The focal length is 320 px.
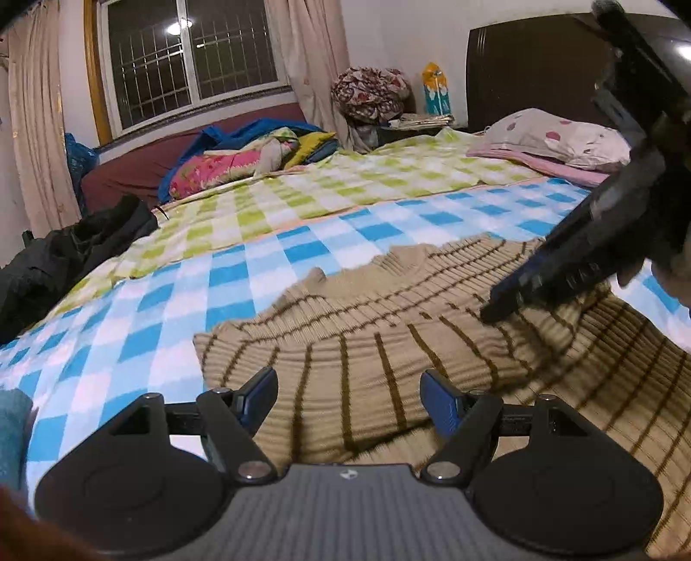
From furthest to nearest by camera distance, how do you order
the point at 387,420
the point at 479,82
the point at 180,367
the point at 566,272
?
the point at 479,82 > the point at 180,367 > the point at 387,420 > the point at 566,272

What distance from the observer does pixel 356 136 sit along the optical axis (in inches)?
77.16

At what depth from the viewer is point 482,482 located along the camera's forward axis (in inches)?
2.09

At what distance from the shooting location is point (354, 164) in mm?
964

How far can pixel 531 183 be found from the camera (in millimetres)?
671

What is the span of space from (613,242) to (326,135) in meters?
1.866

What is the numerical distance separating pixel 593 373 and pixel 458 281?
0.161 m

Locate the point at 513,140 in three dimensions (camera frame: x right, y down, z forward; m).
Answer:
(0.503, -0.485, 0.802)

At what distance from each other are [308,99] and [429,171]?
59.17 inches

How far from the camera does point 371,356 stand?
0.688ft

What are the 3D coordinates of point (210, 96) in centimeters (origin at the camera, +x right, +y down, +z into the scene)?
(-99.5, -146.8, 182.8)

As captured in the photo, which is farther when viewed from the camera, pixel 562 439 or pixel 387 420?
pixel 387 420

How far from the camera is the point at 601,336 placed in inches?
8.08

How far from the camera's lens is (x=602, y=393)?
16.6 cm

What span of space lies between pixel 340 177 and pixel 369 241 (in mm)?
489

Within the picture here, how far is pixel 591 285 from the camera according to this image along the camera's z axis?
0.130m

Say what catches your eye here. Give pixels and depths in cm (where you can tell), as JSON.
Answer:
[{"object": "blue checked blanket", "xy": [151, 328], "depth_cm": 32.2}, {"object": "teal cloth", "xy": [11, 431]}, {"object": "pillow", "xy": [557, 135], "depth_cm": 68.6}, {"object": "black garment", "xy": [64, 254]}]

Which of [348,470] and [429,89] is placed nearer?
[348,470]
